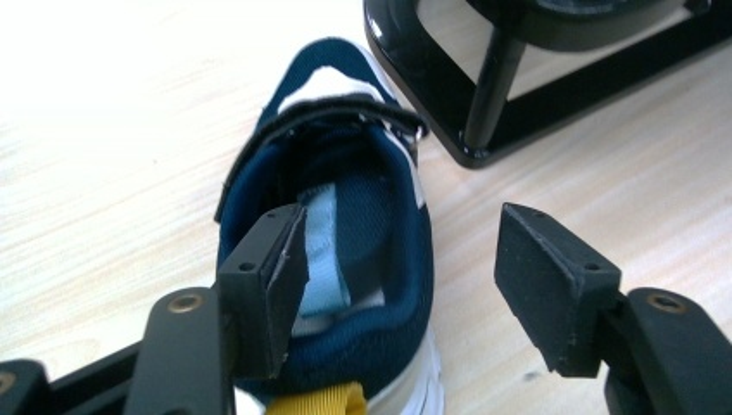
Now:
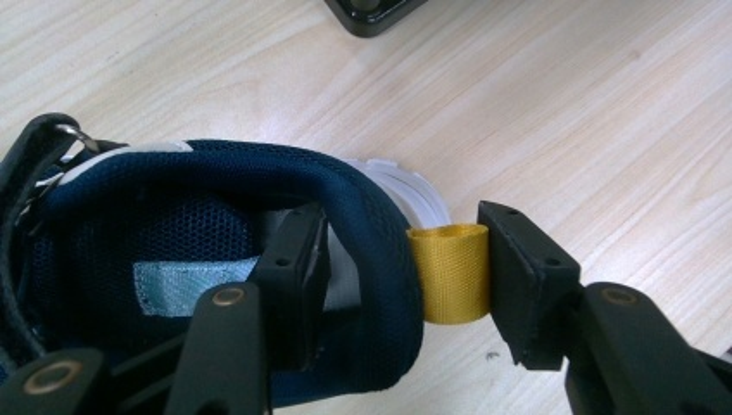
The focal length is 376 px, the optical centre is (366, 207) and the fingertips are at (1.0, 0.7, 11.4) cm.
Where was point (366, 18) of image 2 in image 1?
[474, 153]
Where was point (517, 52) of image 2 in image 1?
[608, 190]
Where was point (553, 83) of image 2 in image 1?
[648, 217]
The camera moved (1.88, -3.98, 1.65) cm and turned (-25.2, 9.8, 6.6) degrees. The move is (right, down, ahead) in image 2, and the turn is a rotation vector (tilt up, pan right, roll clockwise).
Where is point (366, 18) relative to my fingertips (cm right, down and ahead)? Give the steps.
Match in image 1: (474, 153)
Lens distortion: small
Without the rotation = (474, 153) rotated by (25.2, -9.8, -6.6) degrees = (401, -46)
Disparity in y = -46 − 18 = -64 px
Pixels from centre = -46 − 207 = -253 px
Depth = (focal length × move down − pixels from centre × move ahead) ÷ disparity = (376 × (-3.98) − (-253) × 1.65) ÷ (-64) = (-1496.48 − (-417.45)) ÷ (-64) = -1079.03 ÷ (-64) = 16.9 cm
Right of the camera = (x − centre x) × depth ÷ focal length = (366 − 366) × 16.9 ÷ 376 = 0.0 cm
Down from the camera = (y − centre y) × depth ÷ focal length = (18 − 207) × 16.9 ÷ 376 = -8.5 cm
From the fingertips = (right, down, depth) − fingertips = (0.0, -8.5, 16.9) − (1.0, 0.7, 11.4) = (-1.0, -9.2, 5.5) cm
Between the fingers? no
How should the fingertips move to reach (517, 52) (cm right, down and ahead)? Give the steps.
Match in image 1: (608, 190)
Lens distortion: small
Without the rotation = (608, 190) rotated by (25.2, -9.8, -6.6) degrees = (537, -8)
Disparity in y = -8 − 52 = -60 px
Pixels from centre = -8 − 207 = -215 px
Depth = (focal length × move down − pixels from centre × move ahead) ÷ disparity = (376 × (-3.98) − (-215) × 1.65) ÷ (-60) = (-1496.48 − (-354.75)) ÷ (-60) = -1141.73 ÷ (-60) = 19.0 cm
Right of the camera = (x − centre x) × depth ÷ focal length = (517 − 366) × 19.0 ÷ 376 = 7.6 cm
Down from the camera = (y − centre y) × depth ÷ focal length = (52 − 207) × 19.0 ÷ 376 = -7.8 cm
From the fingertips = (right, down, depth) − fingertips = (7.6, -7.8, 19.0) − (1.0, 0.7, 11.4) = (6.6, -8.5, 7.6) cm
Between the fingers? no
